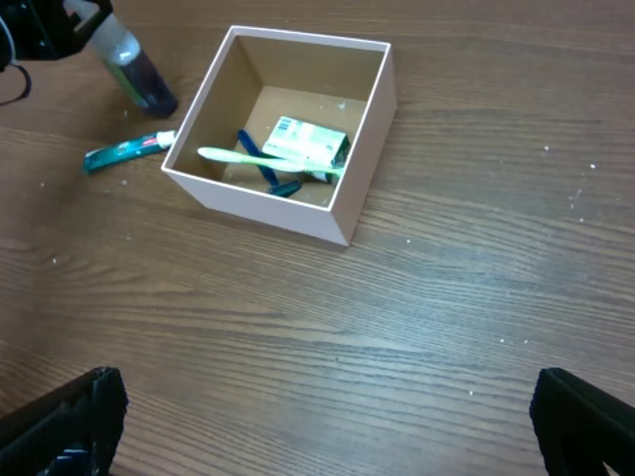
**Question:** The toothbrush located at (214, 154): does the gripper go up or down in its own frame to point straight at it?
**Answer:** down

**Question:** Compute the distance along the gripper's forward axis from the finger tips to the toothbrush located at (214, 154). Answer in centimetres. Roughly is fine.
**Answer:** 39

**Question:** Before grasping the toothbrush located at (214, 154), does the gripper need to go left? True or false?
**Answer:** True.

